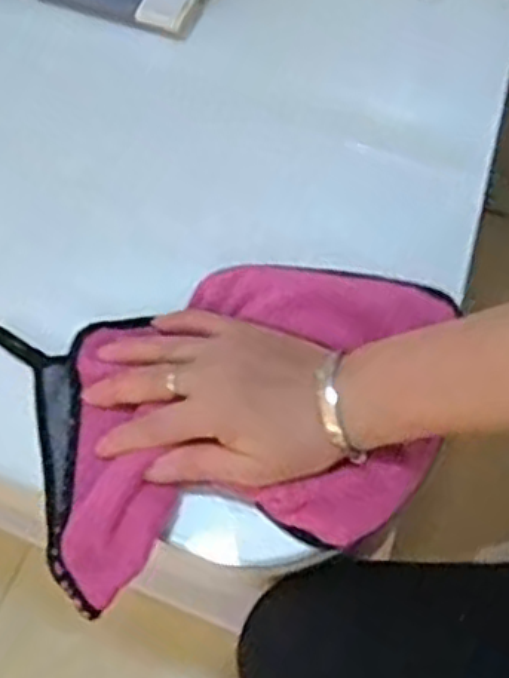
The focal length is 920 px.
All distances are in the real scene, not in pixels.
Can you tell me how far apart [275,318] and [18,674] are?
2.274 feet

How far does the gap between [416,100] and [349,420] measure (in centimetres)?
31.1

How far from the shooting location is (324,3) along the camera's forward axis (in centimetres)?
70.7

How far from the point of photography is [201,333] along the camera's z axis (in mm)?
560

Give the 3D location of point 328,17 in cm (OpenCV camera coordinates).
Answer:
(5.9, -25.8, 70.9)

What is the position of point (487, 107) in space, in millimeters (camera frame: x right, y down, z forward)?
(178, -177, 680)

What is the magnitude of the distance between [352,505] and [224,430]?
83 millimetres

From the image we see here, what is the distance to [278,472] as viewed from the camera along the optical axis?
52.0 centimetres

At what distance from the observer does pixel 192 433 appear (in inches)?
20.84

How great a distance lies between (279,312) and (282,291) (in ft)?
0.055

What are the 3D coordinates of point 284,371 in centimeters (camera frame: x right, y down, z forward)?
(1.7, 1.7, 52.4)

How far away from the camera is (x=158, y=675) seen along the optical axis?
1070mm

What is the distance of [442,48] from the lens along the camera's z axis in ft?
2.248

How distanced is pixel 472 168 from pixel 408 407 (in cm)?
28.4

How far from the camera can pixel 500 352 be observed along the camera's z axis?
46.4 centimetres

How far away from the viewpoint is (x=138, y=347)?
0.568 meters

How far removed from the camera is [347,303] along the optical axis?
1.875ft
